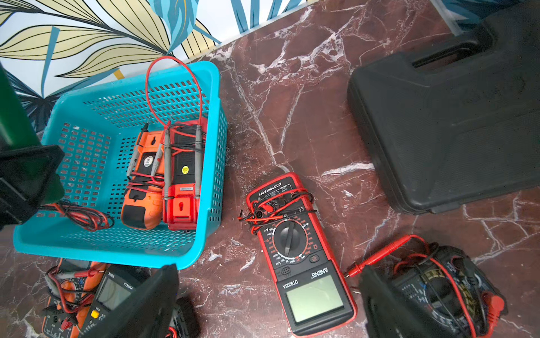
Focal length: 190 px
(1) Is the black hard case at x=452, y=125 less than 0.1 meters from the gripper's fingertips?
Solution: No
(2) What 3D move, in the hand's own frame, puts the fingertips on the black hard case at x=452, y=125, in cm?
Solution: right: 20.6, then up: 3.2, then forward: 14.5
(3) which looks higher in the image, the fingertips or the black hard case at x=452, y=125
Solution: The black hard case at x=452, y=125
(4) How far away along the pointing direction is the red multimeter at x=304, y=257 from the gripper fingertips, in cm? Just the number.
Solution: 11.1
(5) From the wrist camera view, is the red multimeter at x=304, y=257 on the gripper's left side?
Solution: No
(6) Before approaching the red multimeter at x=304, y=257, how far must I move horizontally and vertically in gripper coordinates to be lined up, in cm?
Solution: right: 5.0, then down: 12.3
